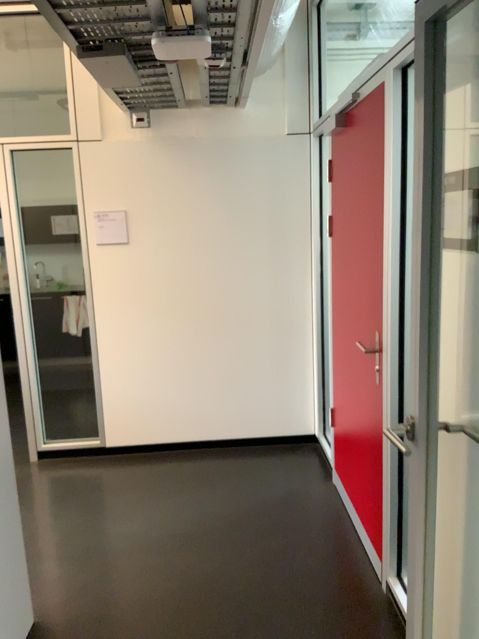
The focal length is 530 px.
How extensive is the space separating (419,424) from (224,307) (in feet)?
7.66

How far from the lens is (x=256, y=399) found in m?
3.80

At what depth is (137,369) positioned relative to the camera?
3.73 metres

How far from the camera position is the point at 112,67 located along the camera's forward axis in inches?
86.7

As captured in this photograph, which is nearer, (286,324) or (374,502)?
(374,502)

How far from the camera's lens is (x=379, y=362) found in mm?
2369

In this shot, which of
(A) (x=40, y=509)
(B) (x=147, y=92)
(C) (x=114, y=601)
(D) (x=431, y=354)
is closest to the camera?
(D) (x=431, y=354)

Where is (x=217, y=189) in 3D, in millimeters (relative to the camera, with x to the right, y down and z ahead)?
(-142, -817, 3559)

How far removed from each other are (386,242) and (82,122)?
229 cm

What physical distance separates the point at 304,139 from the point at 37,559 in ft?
9.42

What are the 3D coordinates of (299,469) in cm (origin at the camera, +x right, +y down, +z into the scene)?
(40, 102, 349)

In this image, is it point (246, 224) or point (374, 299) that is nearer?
point (374, 299)

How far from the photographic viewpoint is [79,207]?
3562 mm

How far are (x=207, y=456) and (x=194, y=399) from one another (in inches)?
16.0

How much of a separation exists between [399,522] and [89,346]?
2.39 m

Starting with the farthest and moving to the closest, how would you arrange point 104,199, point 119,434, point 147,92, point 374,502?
1. point 119,434
2. point 104,199
3. point 147,92
4. point 374,502

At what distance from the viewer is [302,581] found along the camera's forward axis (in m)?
2.39

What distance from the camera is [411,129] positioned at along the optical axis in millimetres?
1705

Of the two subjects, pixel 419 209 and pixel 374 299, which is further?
pixel 374 299

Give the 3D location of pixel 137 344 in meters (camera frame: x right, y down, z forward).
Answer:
(-0.70, 0.22, 3.70)

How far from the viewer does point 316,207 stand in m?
3.57

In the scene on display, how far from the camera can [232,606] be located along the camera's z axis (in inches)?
88.7

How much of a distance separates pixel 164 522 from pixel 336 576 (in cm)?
99
